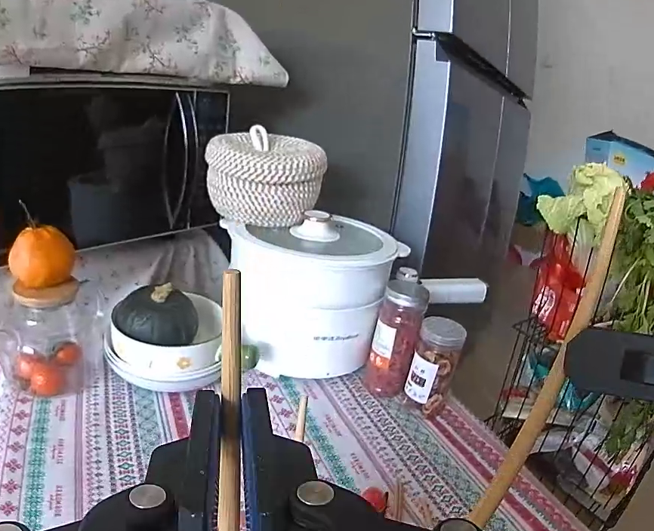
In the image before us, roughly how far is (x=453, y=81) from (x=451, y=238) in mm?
326

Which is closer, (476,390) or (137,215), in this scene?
(137,215)

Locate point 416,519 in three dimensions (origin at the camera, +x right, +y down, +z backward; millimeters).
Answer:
(101, 250, -411)

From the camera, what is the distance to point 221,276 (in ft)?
2.883

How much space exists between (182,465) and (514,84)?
133.8cm

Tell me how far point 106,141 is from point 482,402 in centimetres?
109.7

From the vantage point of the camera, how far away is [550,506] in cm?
42.7

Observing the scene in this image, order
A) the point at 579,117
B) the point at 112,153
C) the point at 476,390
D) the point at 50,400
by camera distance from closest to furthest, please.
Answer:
the point at 50,400 → the point at 112,153 → the point at 476,390 → the point at 579,117

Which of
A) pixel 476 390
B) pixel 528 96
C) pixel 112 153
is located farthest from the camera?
pixel 528 96

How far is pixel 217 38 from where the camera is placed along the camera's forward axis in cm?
68.0

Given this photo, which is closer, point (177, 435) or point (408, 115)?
point (177, 435)

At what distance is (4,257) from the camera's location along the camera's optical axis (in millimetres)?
510

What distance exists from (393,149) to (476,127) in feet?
0.813

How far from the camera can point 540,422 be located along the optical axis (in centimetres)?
12.7

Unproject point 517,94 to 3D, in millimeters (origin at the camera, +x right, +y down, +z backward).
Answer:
(590, -503, -1243)

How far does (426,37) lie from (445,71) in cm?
7.2

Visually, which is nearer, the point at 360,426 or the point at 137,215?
the point at 360,426

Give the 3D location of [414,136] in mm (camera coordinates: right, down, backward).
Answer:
(161, -225, -792)

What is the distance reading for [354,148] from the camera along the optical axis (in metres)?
0.863

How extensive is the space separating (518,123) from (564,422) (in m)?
0.974

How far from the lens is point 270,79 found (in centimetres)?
75.8

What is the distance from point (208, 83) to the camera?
726mm

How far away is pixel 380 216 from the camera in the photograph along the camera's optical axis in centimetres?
86.2
